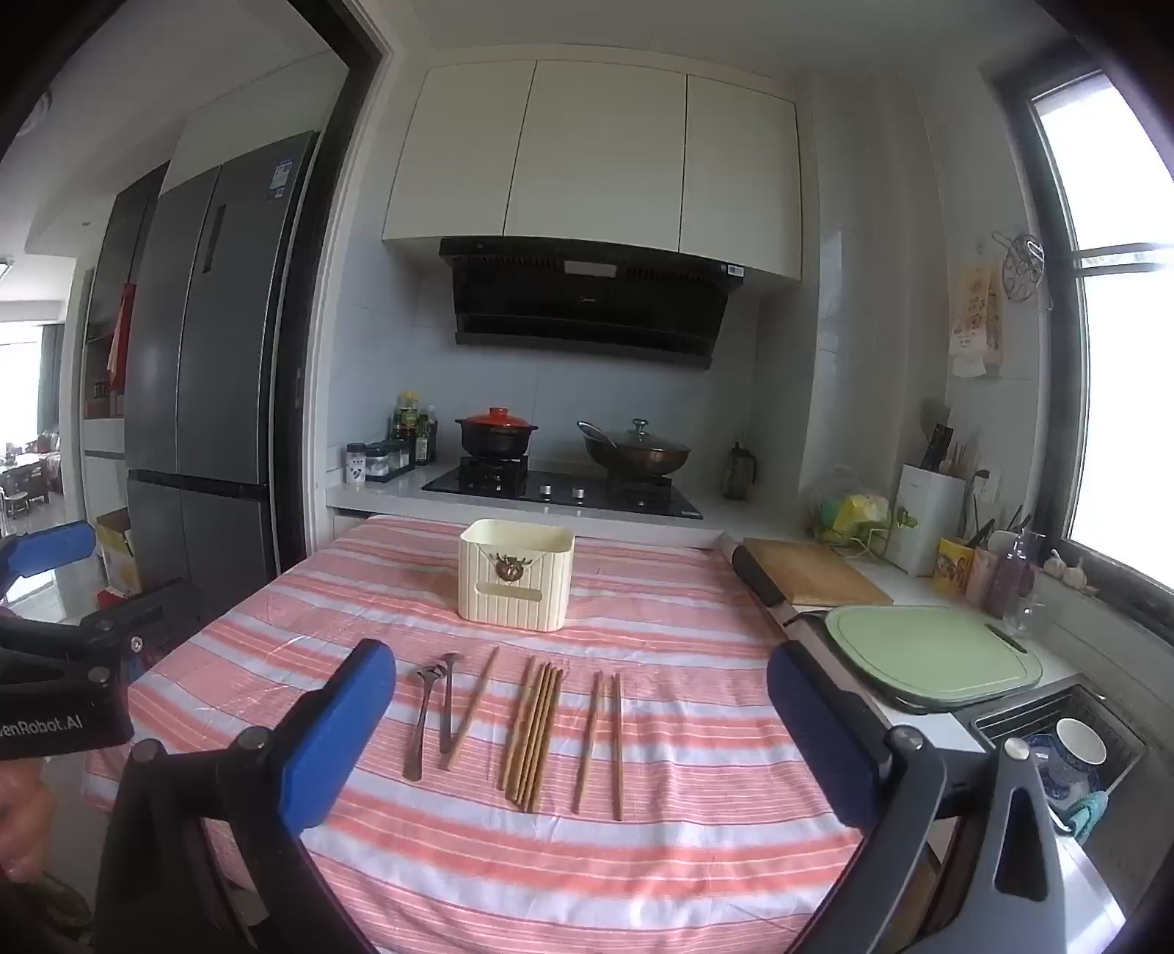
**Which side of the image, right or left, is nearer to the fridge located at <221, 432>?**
left

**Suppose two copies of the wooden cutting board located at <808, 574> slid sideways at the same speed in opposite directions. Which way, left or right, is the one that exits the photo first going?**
right

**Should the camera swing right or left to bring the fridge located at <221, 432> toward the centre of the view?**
left

